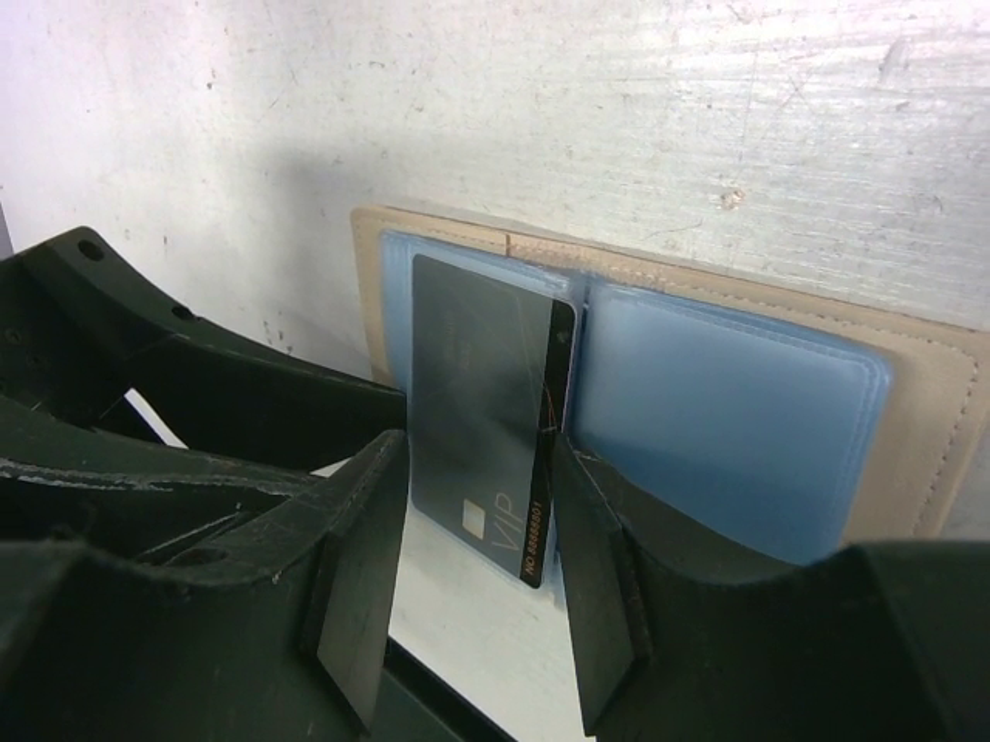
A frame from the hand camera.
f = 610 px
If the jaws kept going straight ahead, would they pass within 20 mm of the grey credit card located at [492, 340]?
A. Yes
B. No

A

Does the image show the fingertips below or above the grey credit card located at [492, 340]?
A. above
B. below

B

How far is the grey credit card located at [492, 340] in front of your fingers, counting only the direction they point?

27 mm.

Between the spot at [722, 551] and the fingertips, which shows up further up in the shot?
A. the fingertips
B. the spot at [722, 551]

A

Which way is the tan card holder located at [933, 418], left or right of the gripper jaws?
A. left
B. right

B

